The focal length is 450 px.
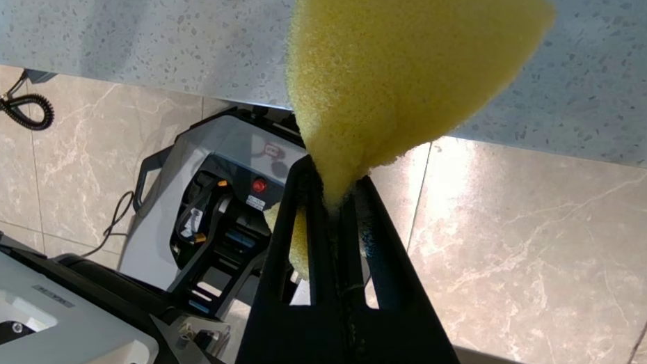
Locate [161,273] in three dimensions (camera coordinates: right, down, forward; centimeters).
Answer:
(-40.5, 22.7, 108.7)

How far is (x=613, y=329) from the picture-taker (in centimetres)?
109.0

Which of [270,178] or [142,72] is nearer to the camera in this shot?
[142,72]

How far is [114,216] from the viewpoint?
4.425ft

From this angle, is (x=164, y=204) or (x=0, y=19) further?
(x=164, y=204)

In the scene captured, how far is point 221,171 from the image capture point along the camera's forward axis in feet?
3.284

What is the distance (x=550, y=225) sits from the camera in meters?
1.066

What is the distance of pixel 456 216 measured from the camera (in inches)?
43.50

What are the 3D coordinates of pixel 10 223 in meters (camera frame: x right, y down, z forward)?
(-1.090, 0.142, 1.461)

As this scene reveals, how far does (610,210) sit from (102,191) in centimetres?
134.6

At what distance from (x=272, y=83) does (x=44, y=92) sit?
1.326 meters

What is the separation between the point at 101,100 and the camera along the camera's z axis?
1.252 meters

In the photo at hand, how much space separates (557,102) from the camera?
23.7 cm

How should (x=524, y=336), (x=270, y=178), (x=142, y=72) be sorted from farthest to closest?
(x=524, y=336), (x=270, y=178), (x=142, y=72)

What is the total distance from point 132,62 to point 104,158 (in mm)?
1155

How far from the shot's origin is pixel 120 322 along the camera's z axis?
386 millimetres

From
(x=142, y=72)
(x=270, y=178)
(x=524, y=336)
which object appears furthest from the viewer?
(x=524, y=336)

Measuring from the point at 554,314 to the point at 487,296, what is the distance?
156mm

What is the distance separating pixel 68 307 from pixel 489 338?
3.462 feet

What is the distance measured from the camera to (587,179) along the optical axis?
3.364ft

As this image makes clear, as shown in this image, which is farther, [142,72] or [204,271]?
[204,271]

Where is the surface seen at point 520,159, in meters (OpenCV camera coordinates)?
(0.438, -0.050, 1.045)
